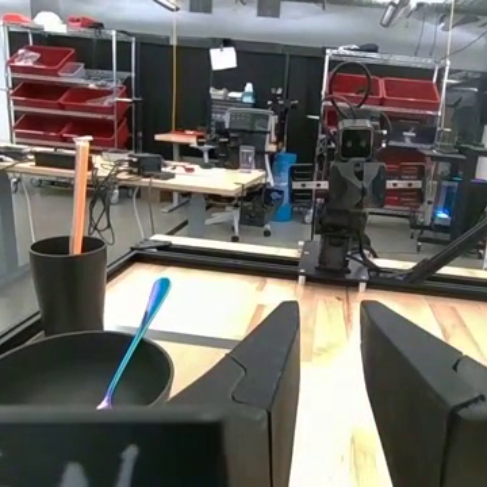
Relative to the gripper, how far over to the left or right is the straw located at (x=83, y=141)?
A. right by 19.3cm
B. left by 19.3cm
B. left by 19.3cm
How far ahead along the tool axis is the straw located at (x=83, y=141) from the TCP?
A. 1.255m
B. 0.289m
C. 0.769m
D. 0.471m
B. 0.289m
